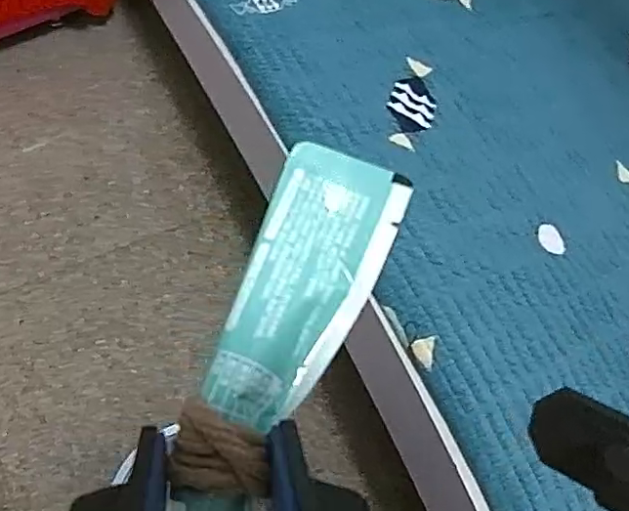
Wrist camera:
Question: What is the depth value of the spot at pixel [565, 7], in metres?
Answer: 0.98 metres or so.

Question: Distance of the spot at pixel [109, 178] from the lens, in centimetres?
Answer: 112 centimetres.

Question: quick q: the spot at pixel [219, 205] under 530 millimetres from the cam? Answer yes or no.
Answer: no

